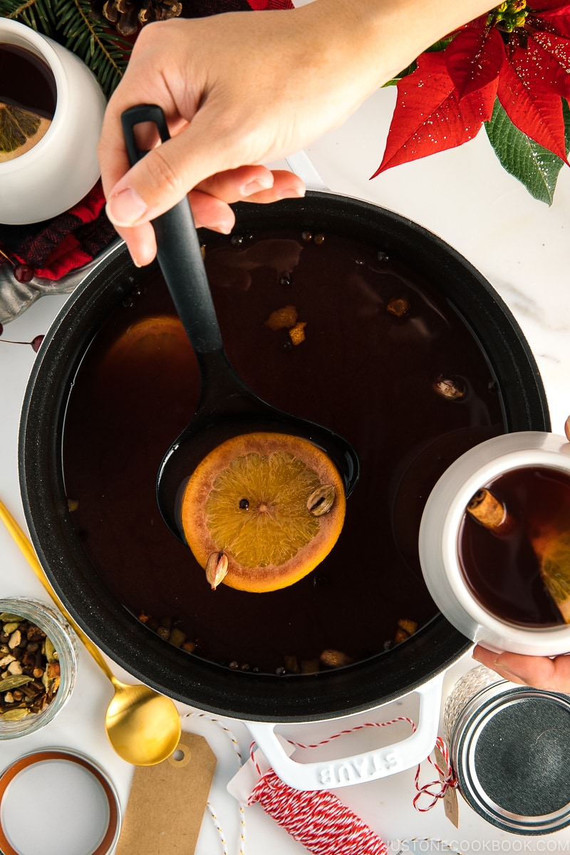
Do you know how wide the orange slice in ladle at (263, 510) is?
78 mm
Does the width of the black pot interior at (87, 581) exceed 130 mm? Write 1 for yes and 0 for no.
1
